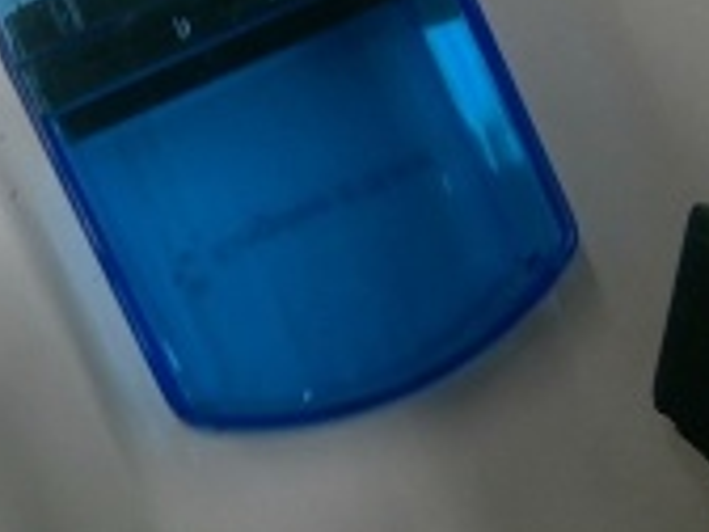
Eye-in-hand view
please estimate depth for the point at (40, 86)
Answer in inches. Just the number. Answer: 3.9
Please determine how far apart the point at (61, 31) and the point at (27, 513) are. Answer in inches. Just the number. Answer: 2.4
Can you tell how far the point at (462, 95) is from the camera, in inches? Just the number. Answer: 4.2
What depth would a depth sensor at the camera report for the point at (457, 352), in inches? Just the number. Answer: 4.5
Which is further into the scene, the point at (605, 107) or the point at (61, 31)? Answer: point at (605, 107)
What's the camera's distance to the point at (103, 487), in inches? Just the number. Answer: 4.5
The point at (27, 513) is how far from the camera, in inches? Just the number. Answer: 4.4
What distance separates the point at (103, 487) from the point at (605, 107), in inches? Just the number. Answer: 3.2
